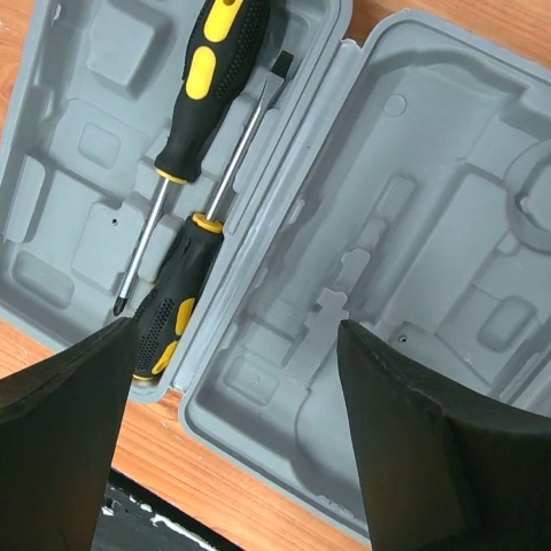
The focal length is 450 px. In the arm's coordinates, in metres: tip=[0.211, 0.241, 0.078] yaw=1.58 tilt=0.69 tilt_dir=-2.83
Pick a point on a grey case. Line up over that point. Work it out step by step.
Grey case: pixel (431, 231)
Where the gripper would land: (271, 288)
Error right in the image ≈ 0.065 m
Error up in the image ≈ 0.030 m
Image right, in the arm's axes = (cos(yaw), sin(yaw)) = (cos(1.58), sin(1.58)) = (-0.009, 1.000)
Image up, in the arm's axes = (-sin(yaw), cos(yaw)) = (-1.000, -0.009)
Move = error right * image right + error up * image up = 0.065 * (-0.009, 1.000) + 0.030 * (-1.000, -0.009) = (-0.031, 0.065) m
New position = tip + move = (0.211, 0.241) + (-0.031, 0.065) = (0.180, 0.306) m
Length of the move = sqrt((-0.031)^2 + 0.065^2) = 0.072 m
Lined up already (within 0.02 m)? 0.072 >= 0.02, so no
